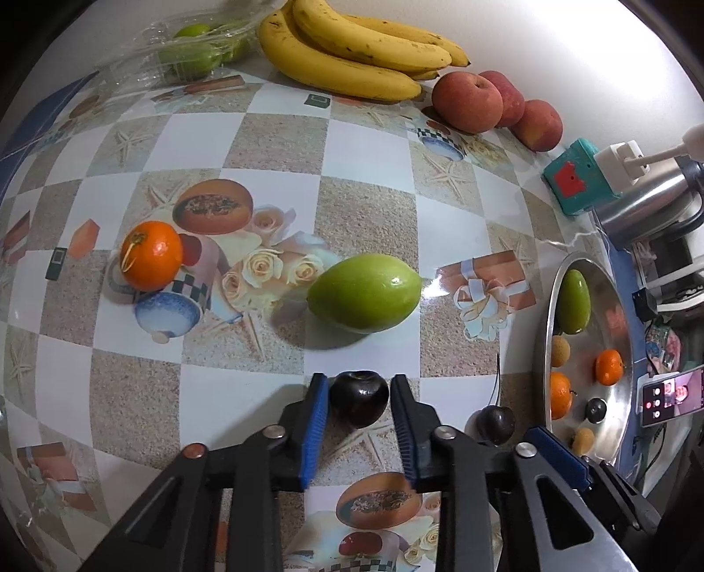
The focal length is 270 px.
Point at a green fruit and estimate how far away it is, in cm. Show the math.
Position in the image: (364, 292)
Endpoints: (319, 276), (415, 308)
Size in the image = √((415 − 319)² + (308 − 276)²) = 101 px
Physical size ≈ 4.8 cm
Distance from the camera = focal length × physical size ÷ size in the image = 270 × 4.8 ÷ 101 = 12.8 cm
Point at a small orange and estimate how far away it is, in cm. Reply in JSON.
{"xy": [152, 255], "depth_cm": 9.9}
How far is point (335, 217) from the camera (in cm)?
15.8
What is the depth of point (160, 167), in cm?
13.2
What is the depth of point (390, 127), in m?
0.190
